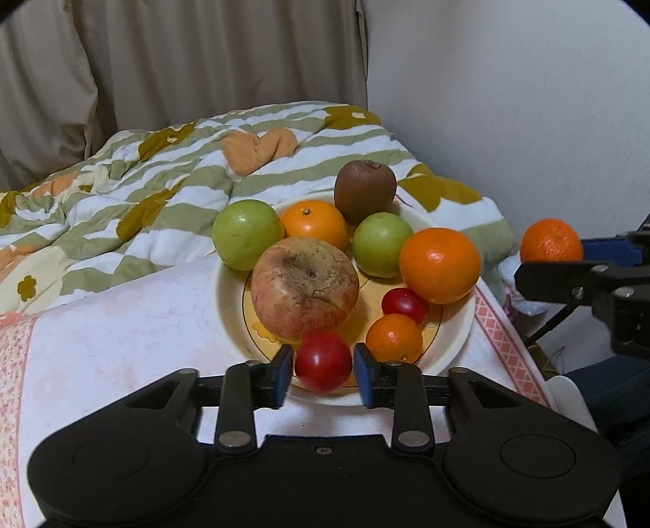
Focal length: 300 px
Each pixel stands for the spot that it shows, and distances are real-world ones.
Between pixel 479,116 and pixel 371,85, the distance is 24 in.
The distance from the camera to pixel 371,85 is 41 in.
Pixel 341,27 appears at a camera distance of 36 in.
